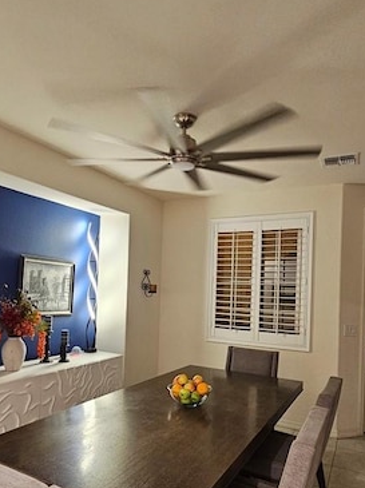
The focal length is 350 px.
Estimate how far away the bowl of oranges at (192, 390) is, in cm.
211.3
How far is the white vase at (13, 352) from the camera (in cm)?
292.0
